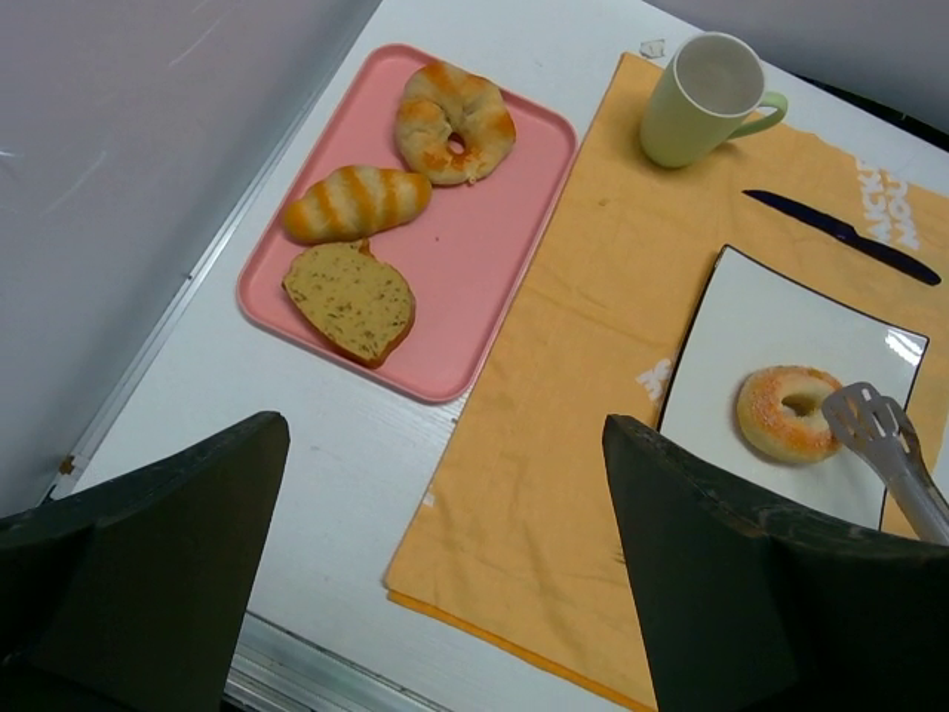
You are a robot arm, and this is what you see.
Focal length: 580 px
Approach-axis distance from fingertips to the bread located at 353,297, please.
26.9 centimetres.
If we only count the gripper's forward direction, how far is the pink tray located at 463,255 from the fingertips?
32.9 centimetres.
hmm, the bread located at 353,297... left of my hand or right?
Left.
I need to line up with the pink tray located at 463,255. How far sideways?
0.3 centimetres right.
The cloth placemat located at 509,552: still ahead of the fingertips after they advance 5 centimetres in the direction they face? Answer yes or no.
Yes.
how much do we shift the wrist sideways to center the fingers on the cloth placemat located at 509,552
4.3 centimetres right.
